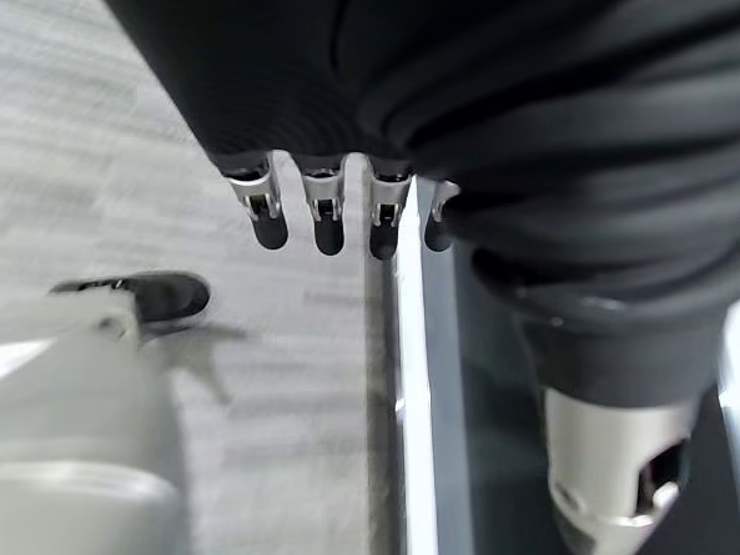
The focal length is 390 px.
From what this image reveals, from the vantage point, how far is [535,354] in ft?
0.205

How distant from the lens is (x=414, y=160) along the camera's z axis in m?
0.071

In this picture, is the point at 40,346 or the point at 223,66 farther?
the point at 40,346

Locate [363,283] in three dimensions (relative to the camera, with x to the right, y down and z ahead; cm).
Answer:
(-1.1, 1.3, 74.2)

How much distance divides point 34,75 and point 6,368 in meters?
0.661

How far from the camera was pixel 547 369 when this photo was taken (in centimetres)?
6.1

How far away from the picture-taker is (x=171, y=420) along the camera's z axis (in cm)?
16.3

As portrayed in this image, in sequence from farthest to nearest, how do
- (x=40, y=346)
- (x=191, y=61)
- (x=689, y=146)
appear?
(x=40, y=346), (x=191, y=61), (x=689, y=146)

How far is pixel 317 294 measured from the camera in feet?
2.289

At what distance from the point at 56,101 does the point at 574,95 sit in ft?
2.598

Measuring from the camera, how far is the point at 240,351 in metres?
0.622

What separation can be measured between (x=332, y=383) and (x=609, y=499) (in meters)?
0.631

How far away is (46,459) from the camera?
0.116 metres

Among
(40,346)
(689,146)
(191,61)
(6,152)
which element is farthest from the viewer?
(6,152)

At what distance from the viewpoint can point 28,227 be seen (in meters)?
0.563

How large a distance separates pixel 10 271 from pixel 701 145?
0.716 meters

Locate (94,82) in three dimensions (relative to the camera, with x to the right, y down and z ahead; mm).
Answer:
(-428, -302, 648)

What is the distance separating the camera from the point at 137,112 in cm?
66.0

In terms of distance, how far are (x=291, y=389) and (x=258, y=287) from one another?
0.582 ft

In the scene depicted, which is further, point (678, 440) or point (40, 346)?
point (40, 346)

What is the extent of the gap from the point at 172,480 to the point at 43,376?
0.070 metres

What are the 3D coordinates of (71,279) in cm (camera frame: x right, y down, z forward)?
(-41.3, 0.5, 56.6)

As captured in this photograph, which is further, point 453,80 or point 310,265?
point 310,265
